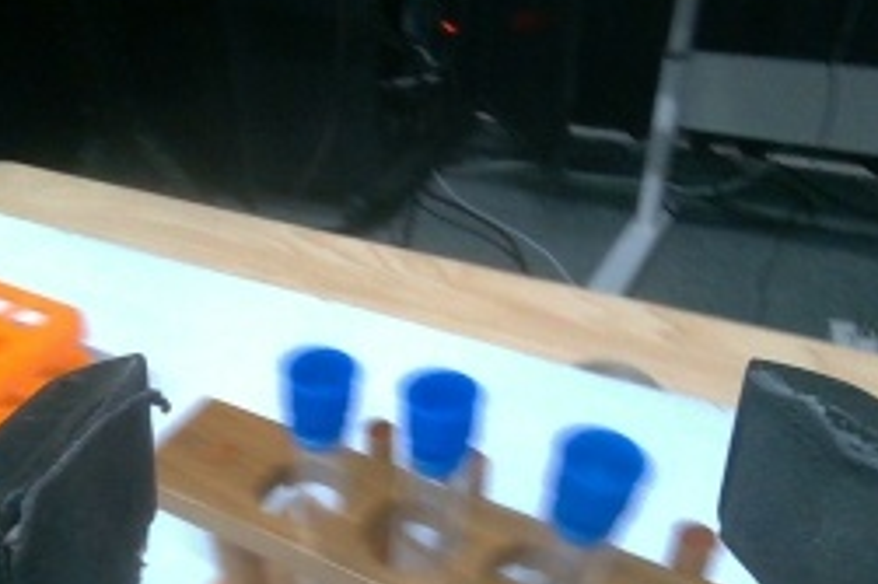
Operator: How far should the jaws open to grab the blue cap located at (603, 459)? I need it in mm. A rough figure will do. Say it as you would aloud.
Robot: twelve millimetres
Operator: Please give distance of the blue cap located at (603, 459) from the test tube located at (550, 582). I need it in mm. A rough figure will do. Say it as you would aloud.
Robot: thirty-four millimetres
